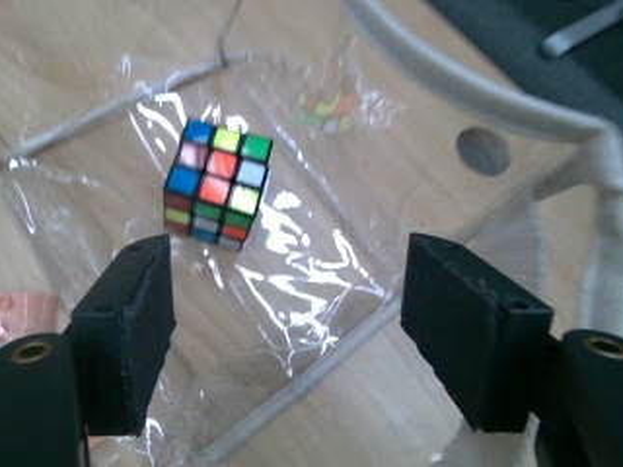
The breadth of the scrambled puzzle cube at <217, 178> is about 5 cm.
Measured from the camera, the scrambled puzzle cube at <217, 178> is 25 cm away.
